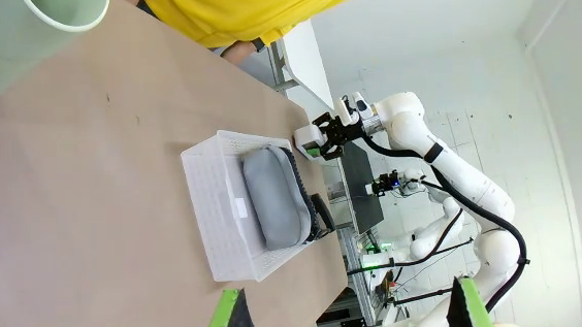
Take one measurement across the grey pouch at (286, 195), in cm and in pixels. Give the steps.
Real span ≈ 18.3 cm
Endpoints: (270, 146), (302, 242)
Span in the image = sqrt((302 - 270)^2 + (242 - 146)^2) = 101 px
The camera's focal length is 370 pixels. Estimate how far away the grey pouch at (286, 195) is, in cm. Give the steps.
Distance from the camera = focal length * real span / span in the image = 370 * 18.3 / 101 = 67.0 cm
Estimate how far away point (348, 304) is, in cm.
212.9
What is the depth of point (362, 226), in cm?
221.5
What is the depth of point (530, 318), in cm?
304.5
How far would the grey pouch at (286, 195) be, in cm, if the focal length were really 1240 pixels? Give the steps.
Distance from the camera = focal length * real span / span in the image = 1240 * 18.3 / 101 = 224.7 cm
